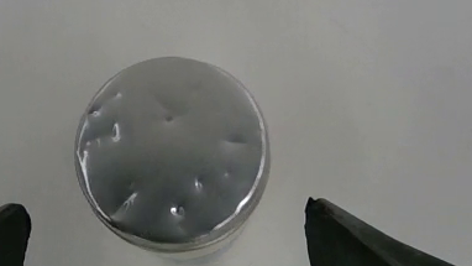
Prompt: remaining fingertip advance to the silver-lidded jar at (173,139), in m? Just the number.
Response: 0.010

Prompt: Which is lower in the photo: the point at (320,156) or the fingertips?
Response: the fingertips

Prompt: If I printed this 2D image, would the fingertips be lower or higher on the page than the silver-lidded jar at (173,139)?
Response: lower

